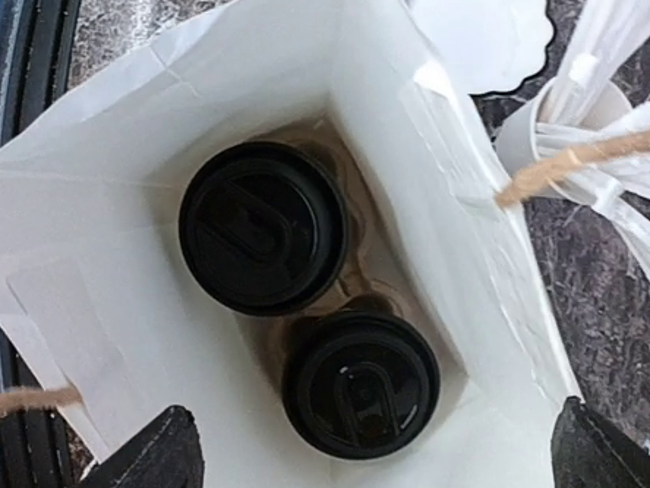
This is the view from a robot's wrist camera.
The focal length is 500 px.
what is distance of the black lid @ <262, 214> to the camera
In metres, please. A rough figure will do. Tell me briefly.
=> In camera coordinates, the black lid @ <262, 214> has a depth of 0.24m.
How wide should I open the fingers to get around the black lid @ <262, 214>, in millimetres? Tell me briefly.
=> The span of the black lid @ <262, 214> from edge to edge is 82mm.
